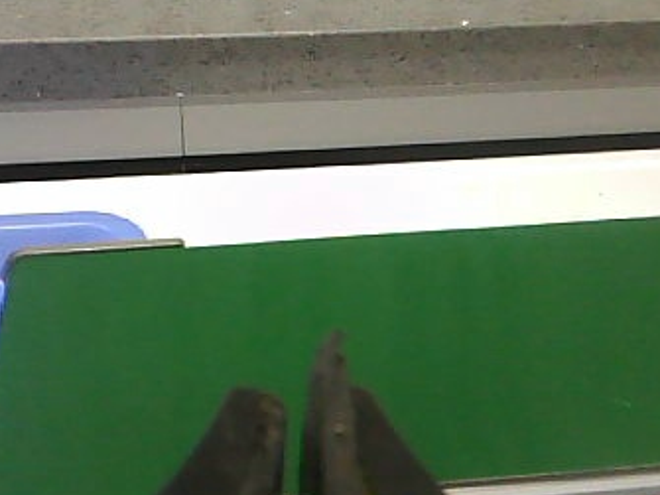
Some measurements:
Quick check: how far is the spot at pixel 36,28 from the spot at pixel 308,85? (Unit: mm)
168mm
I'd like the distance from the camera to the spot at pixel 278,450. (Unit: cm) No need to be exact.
10cm
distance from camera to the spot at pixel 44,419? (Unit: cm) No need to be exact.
35cm
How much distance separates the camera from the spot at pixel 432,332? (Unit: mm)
397mm
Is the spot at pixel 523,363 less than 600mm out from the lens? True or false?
true
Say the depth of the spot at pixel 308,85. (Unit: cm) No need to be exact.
60cm
